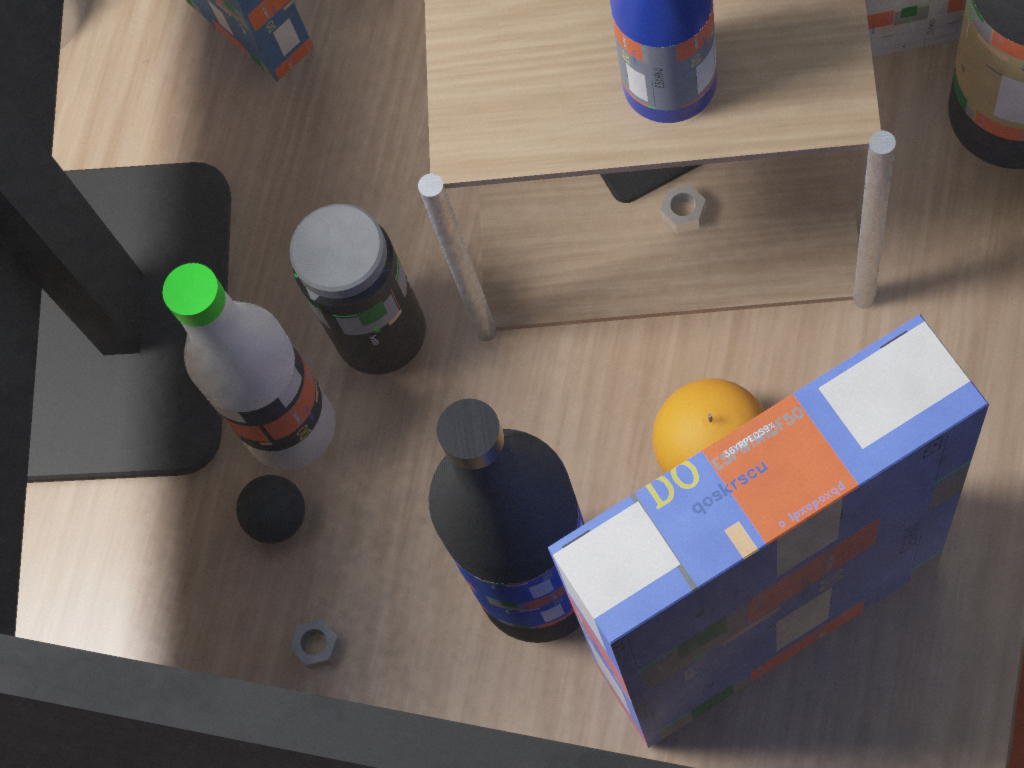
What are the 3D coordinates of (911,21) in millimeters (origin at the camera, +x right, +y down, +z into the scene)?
(257, -233, 1259)

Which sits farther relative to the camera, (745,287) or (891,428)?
(745,287)

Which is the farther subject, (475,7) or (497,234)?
(497,234)

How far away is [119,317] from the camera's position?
1.239 metres

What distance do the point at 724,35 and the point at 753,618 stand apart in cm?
31.6

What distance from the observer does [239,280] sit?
4.262 ft

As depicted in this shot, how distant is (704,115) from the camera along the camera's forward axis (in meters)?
1.052

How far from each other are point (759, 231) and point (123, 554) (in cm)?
45.6

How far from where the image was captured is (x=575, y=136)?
105.8 cm

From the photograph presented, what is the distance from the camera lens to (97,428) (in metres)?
1.265

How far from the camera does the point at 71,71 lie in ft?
4.494

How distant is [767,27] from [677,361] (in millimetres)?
254

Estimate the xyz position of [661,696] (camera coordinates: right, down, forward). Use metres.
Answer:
(0.080, 0.168, 1.053)

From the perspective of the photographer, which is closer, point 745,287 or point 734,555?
point 734,555

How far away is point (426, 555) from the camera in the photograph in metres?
1.219

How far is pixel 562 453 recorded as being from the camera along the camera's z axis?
123.0 cm

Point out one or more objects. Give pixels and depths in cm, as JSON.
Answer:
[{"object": "ball", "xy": [270, 509], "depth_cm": 119.8}, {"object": "bottle", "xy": [250, 371], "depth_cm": 110.7}]

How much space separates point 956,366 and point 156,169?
0.624 m
